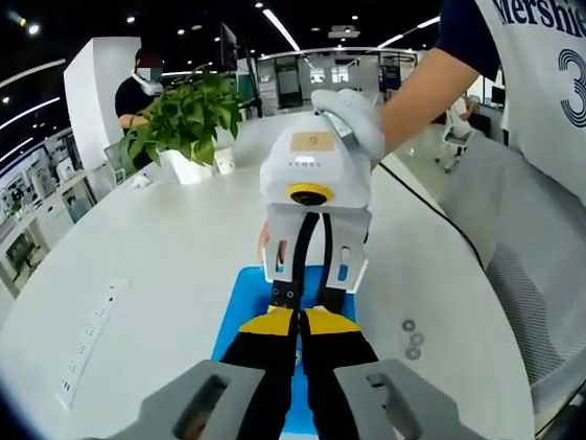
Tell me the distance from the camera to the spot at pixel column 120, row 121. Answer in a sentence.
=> From the lens, the spot at pixel column 120, row 121 is about 0.901 m away.
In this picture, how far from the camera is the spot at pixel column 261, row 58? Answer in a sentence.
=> The photo places the spot at pixel column 261, row 58 at a depth of 4.834 m.
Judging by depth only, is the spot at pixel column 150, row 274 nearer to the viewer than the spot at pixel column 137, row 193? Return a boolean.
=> True
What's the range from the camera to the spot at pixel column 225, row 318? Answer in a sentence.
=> From where the picture was taken, the spot at pixel column 225, row 318 is about 0.188 m away.
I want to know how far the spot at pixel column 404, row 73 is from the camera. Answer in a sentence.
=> Relative to the camera, the spot at pixel column 404, row 73 sits at a depth of 4.411 m.
